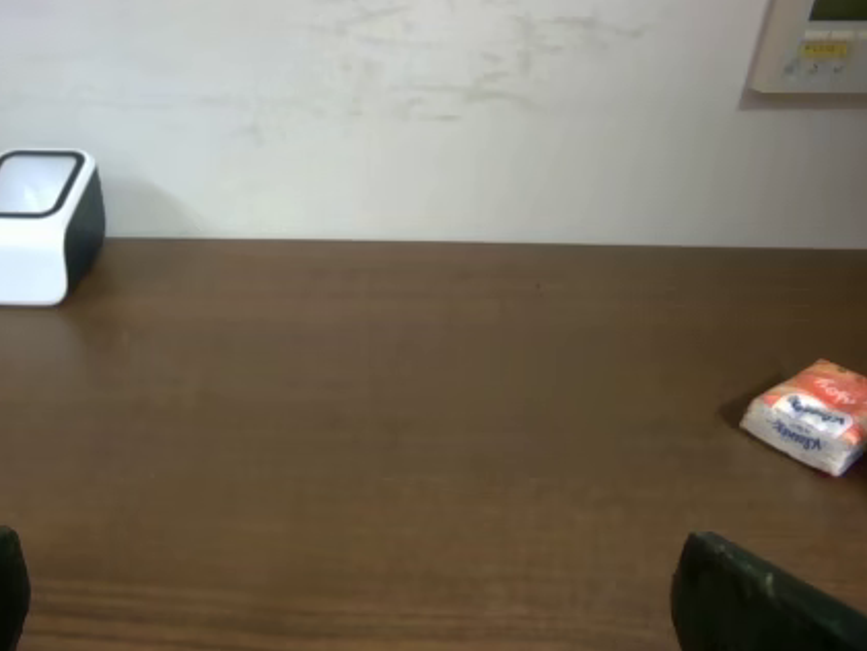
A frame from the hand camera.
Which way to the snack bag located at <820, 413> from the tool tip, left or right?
The snack bag located at <820, 413>? right.

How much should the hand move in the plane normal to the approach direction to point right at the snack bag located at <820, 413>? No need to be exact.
Shift 26 cm right and 13 cm down.

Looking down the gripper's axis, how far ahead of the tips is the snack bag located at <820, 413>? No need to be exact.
Roughly 24 cm.

